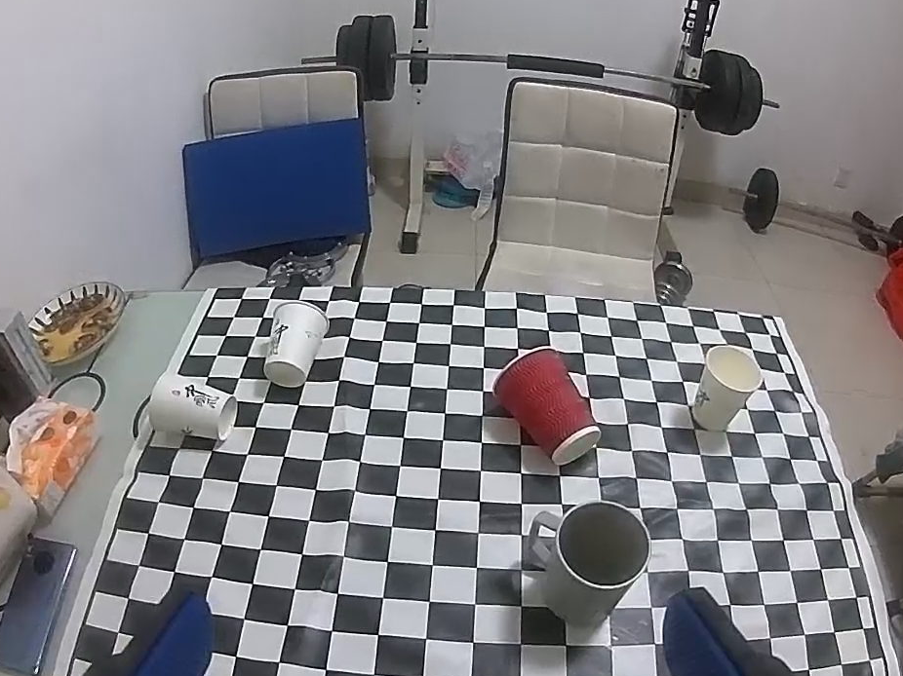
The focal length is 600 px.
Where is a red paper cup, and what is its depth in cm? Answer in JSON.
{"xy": [545, 403], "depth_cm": 62.5}
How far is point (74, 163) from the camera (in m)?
0.817
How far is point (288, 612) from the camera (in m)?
0.542
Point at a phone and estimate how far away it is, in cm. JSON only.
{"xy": [41, 608], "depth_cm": 51.9}
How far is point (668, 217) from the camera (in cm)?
236.1
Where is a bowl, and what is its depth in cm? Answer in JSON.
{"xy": [77, 320], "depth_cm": 79.4}
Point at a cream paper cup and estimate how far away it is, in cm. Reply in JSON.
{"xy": [726, 387], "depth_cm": 62.3}
